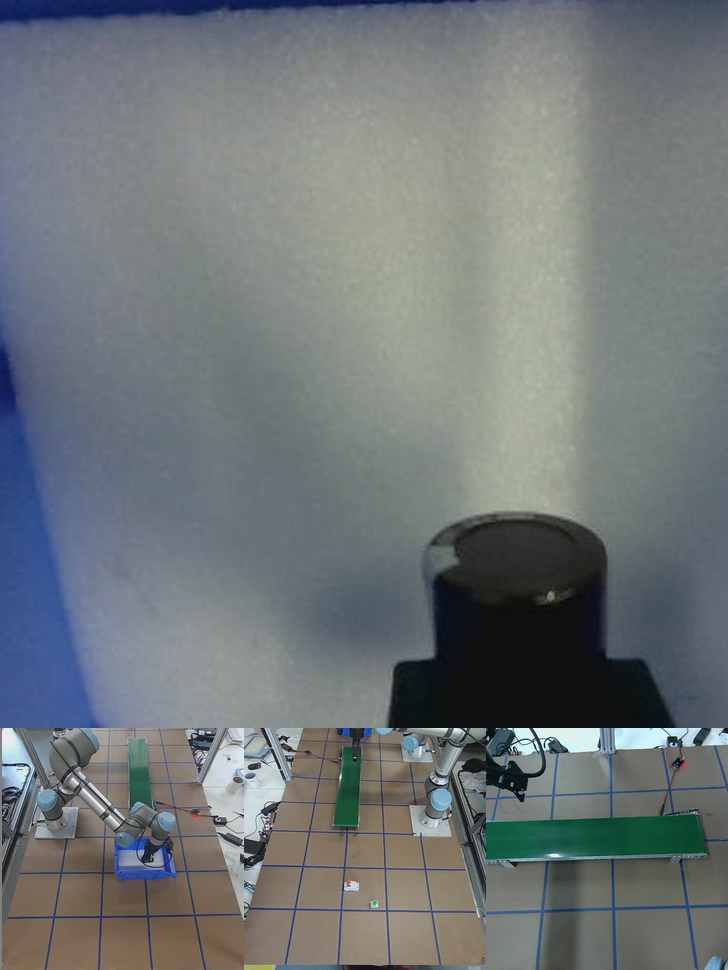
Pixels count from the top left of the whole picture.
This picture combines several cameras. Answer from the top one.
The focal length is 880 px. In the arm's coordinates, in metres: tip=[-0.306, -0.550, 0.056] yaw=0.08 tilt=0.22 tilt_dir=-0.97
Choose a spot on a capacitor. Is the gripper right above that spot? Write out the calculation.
Capacitor: at (515, 627)
Spot straight below the gripper: (520, 714)
Offset right in the picture: about -0.004 m
Offset up in the picture: about 0.027 m
Picture right, in the arm's axes = (cos(yaw), sin(yaw)) = (cos(0.08), sin(0.08)) = (0.997, 0.080)
Picture up, in the arm's axes = (-sin(yaw), cos(yaw)) = (-0.080, 0.997)
Move = offset right * picture right + offset up * picture up = -0.004 * (0.997, 0.080) + 0.027 * (-0.080, 0.997) = (-0.006, 0.027) m
Goal = tip + move = (-0.306, -0.550) + (-0.006, 0.027) = (-0.312, -0.523) m
Length of the move = sqrt((-0.006)^2 + 0.027^2) = 0.028 m
Lined up (within 0.02 m)? 0.028 >= 0.02, so no
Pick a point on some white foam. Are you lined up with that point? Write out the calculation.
White foam: at (414, 254)
Spot straight below the gripper: (520, 714)
Offset right in the picture: about -0.015 m
Offset up in the picture: about 0.077 m
Picture right, in the arm's axes = (cos(yaw), sin(yaw)) = (cos(0.08), sin(0.08)) = (0.997, 0.080)
Picture up, in the arm's axes = (-sin(yaw), cos(yaw)) = (-0.080, 0.997)
Move = offset right * picture right + offset up * picture up = -0.015 * (0.997, 0.080) + 0.077 * (-0.080, 0.997) = (-0.021, 0.076) m
Goal = tip + move = (-0.306, -0.550) + (-0.021, 0.076) = (-0.327, -0.474) m
Length of the move = sqrt((-0.021)^2 + 0.076^2) = 0.079 m
Lined up (within 0.02 m)? 0.079 >= 0.02, so no
